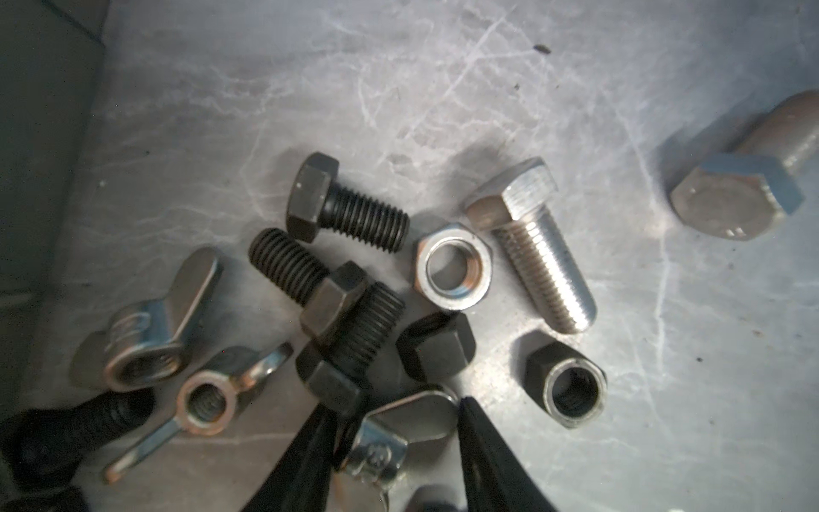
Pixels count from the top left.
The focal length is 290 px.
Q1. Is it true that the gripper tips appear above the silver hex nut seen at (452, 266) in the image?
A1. no

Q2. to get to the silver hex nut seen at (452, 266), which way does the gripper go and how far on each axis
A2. right by 0.8 in, up by 1.6 in, forward by 0.9 in

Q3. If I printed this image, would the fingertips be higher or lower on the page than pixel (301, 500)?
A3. higher

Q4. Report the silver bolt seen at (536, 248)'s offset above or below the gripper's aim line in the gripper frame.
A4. up by 2.0 in

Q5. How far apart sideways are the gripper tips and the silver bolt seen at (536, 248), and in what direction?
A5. right by 1.6 in

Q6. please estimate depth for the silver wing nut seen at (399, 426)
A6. about 3.3 in

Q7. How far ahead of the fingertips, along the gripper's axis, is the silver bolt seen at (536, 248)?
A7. about 0.5 in

